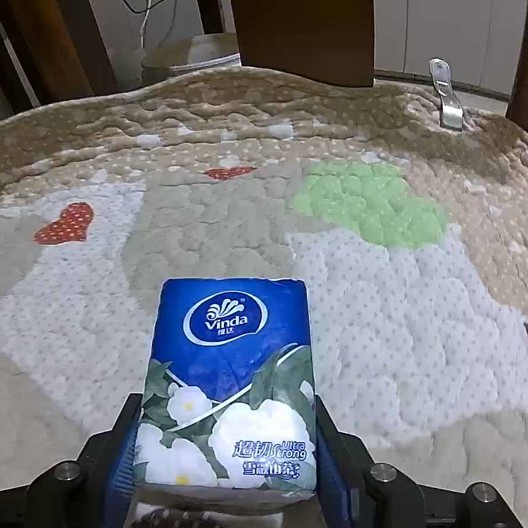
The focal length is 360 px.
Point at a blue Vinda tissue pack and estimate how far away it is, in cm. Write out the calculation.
Pixel: (227, 405)
Edges: (144, 391), (313, 391)
Size in the image = 313 - 144 = 169 px
True size: about 4.9 cm
Distance = focal length * true size / size in the image = 360 * 4.9 / 169 = 10.4 cm
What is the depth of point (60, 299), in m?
0.174
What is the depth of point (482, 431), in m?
0.104
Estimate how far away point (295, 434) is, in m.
0.092
